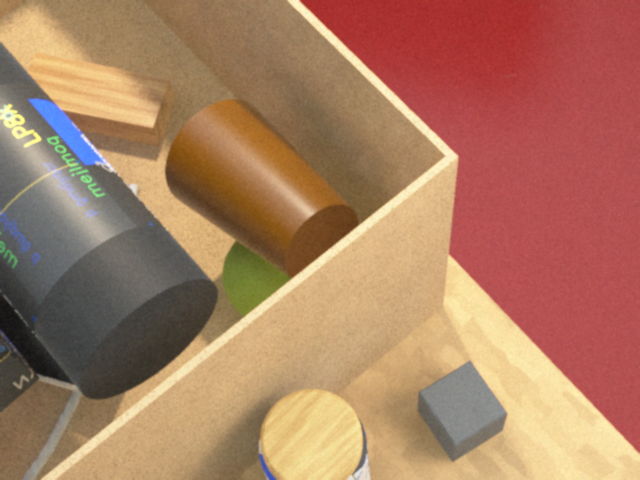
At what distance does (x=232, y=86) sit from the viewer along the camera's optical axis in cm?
92.7

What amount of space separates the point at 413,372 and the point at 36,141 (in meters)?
0.312

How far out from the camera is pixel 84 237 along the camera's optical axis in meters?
0.638

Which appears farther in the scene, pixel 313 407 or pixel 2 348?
pixel 313 407

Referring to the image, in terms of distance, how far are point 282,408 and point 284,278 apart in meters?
0.113

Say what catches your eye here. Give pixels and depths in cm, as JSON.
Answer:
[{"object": "jar", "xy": [313, 439], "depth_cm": 71.1}]

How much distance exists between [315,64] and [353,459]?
22.8cm

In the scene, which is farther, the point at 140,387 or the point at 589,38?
the point at 589,38

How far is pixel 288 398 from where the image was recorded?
2.367 feet

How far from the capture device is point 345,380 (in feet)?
2.736

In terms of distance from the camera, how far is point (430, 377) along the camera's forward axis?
847 mm

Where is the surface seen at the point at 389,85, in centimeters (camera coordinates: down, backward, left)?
(-21.7, -179.5, -9.8)

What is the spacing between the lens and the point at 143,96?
0.910 meters

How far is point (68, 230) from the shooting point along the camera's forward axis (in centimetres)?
64.0

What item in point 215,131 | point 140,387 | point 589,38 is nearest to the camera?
point 215,131

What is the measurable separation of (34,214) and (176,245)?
0.074 metres

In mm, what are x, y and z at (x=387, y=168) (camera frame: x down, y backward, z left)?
(-43, -759, -40)

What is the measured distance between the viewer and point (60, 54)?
96.1 centimetres
